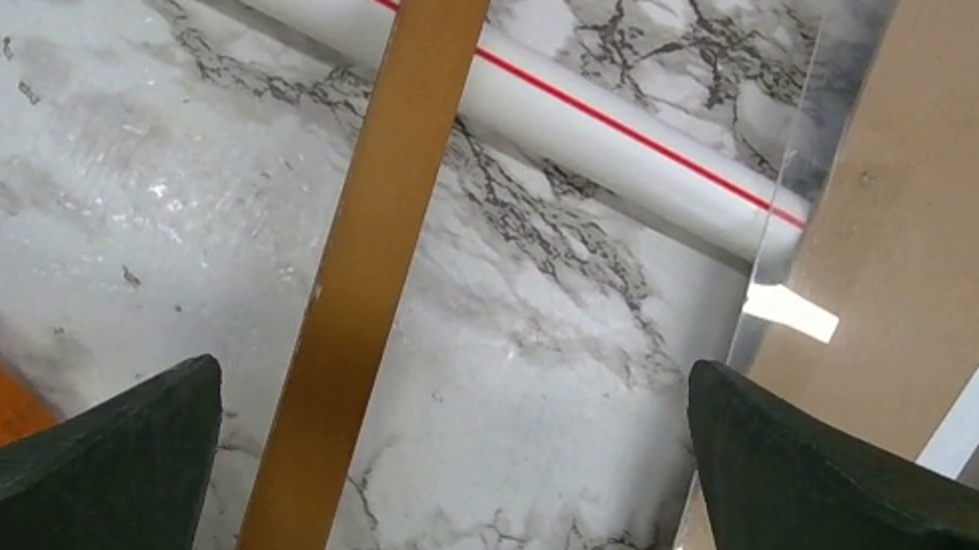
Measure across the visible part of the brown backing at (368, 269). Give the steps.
True size ~ 2.0 cm
Edge pixels: (322, 255), (403, 280)
Size in pixels = sqrt((403 - 322)**2 + (280 - 255)**2) = 85 px
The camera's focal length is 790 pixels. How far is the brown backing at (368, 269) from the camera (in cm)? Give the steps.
Distance = focal length * true size / size in pixels = 790 * 2.0 / 85 = 18.6 cm
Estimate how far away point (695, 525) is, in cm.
22.8
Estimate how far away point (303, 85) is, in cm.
22.1
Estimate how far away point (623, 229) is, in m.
0.247
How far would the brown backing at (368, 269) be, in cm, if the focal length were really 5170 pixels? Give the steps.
Distance = focal length * true size / size in pixels = 5170 * 2.0 / 85 = 121.6 cm
